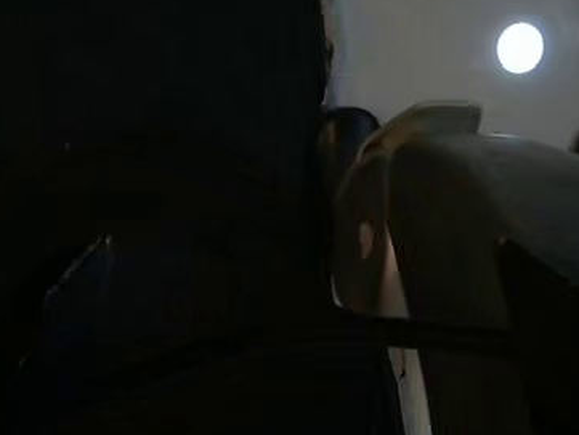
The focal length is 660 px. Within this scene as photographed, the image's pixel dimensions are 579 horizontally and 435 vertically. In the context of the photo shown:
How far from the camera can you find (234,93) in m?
0.574

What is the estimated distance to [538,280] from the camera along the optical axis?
0.329 ft

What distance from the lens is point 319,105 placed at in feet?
1.968

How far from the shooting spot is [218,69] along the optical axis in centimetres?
57.2

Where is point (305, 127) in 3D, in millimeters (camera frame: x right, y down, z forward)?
(14, -81, 578)

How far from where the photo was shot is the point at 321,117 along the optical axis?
0.600 metres

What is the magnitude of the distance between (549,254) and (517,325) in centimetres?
1.3

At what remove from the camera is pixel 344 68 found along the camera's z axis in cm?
61.6

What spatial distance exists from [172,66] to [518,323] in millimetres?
498

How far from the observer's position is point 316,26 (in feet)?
1.946

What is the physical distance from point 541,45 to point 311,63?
0.217 m

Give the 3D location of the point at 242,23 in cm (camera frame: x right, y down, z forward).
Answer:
(-4.2, -17.4, 57.6)

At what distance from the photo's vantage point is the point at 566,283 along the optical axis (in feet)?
0.303

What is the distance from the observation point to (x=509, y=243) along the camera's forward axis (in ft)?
0.368

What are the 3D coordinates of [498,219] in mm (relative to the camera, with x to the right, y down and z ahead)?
(54, 0, 171)
